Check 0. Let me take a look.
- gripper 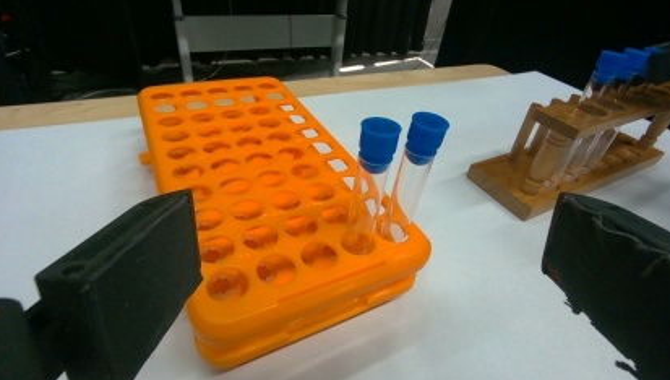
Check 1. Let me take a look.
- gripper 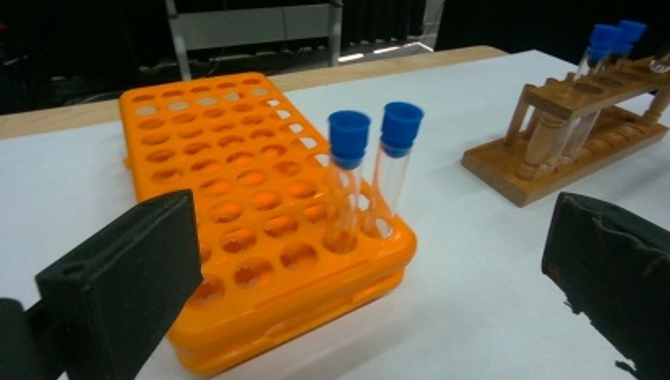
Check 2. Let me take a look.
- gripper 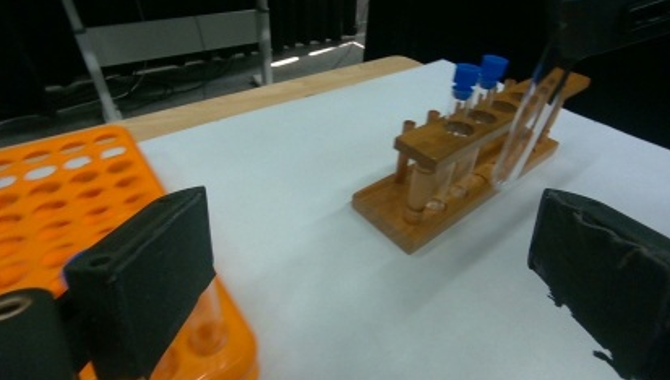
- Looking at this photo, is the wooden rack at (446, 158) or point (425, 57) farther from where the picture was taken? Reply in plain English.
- Between the wooden rack at (446, 158) and point (425, 57), the object deeper in the scene is point (425, 57).
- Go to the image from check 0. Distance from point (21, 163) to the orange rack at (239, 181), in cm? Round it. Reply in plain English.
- distance from the orange rack at (239, 181) to point (21, 163) is roughly 20 centimetres
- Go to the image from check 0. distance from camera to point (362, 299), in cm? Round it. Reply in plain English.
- The image puts point (362, 299) at a depth of 19 centimetres.
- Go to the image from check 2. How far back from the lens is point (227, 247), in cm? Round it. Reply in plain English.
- The depth of point (227, 247) is 26 centimetres.
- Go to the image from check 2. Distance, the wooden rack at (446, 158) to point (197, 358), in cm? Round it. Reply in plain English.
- Measured in 3D, the distance from the wooden rack at (446, 158) to point (197, 358) is 17 centimetres.
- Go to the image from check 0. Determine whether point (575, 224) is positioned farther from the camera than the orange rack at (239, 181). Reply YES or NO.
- NO.
